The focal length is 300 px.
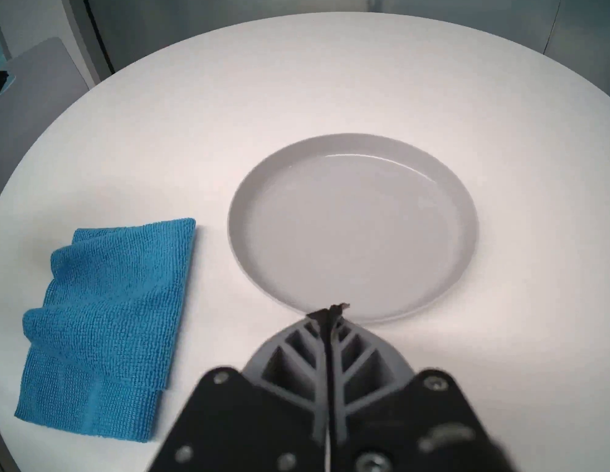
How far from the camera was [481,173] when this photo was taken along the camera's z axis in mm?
262

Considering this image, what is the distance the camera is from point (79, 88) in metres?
0.807

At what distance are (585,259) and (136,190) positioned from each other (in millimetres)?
401

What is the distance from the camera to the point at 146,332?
171 millimetres

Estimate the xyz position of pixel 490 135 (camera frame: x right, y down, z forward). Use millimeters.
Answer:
(202, -112, 298)

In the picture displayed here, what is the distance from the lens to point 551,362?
15.5cm

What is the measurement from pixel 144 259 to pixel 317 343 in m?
0.166

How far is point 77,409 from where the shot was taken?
0.519 feet

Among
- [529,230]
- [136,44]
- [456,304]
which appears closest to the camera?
[456,304]

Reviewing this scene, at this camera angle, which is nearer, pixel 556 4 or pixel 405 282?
pixel 405 282

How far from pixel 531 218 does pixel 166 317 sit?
28.8 centimetres

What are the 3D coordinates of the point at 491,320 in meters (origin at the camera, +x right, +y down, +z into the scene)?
(0.121, 0.055, 0.177)

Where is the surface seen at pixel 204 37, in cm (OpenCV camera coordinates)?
(-20.7, -40.0, 56.4)

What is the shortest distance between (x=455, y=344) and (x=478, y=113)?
0.953 feet

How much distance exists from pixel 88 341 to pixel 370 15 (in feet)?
2.443

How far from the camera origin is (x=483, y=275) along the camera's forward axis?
0.198 metres

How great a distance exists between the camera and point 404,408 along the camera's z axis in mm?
64

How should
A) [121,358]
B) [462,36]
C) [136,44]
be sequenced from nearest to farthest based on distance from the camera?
1. [121,358]
2. [462,36]
3. [136,44]

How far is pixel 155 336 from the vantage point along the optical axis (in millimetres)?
172

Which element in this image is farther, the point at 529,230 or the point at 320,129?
the point at 320,129

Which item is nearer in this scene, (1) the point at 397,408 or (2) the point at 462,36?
(1) the point at 397,408

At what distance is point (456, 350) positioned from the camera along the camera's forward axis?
169 mm

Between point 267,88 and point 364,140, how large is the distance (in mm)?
189
